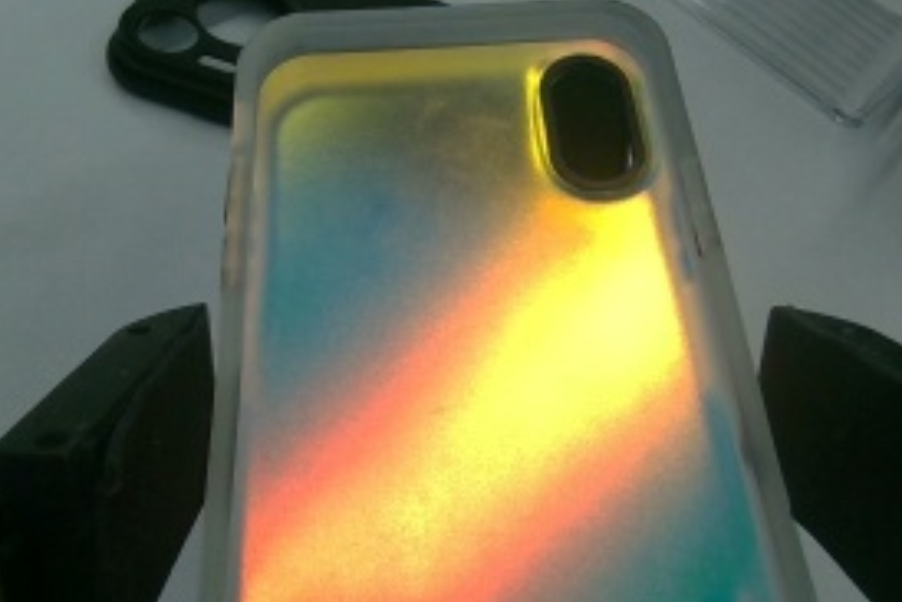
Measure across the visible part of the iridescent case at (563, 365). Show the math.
Physical span ≈ 6.7 cm
Endpoints: (217, 364), (750, 367)
Span in pixels = √((750 - 217)² + (367 - 364)²) = 533 px
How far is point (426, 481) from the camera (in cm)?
8.3
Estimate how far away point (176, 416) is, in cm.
8.2
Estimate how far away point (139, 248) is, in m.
0.191
